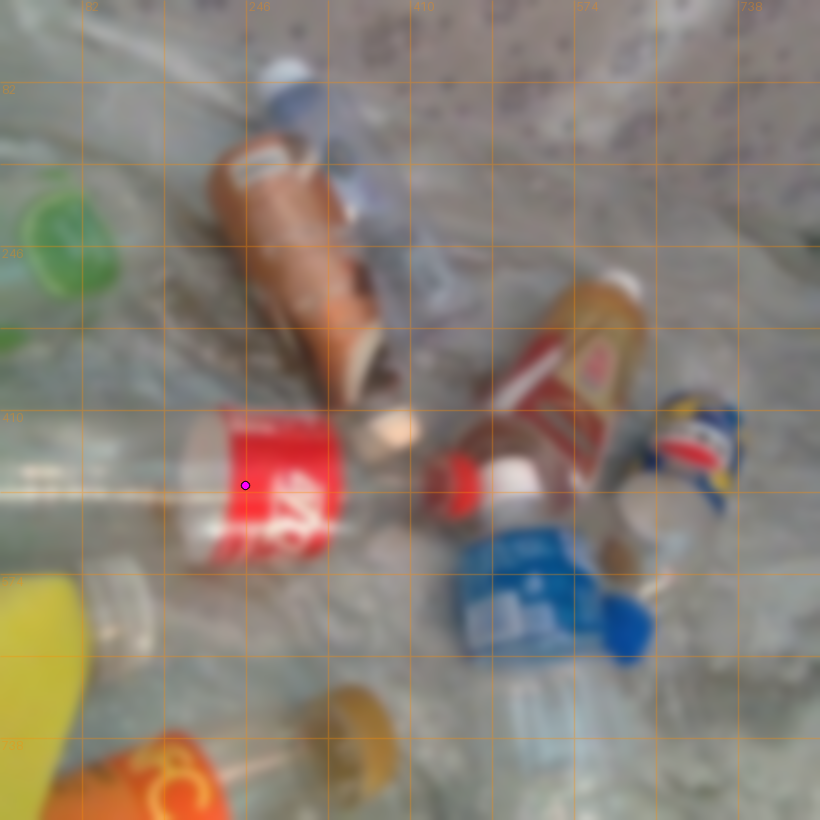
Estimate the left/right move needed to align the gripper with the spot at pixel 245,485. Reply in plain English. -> Best guess: 8.9 cm left.
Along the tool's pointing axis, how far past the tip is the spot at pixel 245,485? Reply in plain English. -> Around 18.0 cm forward.
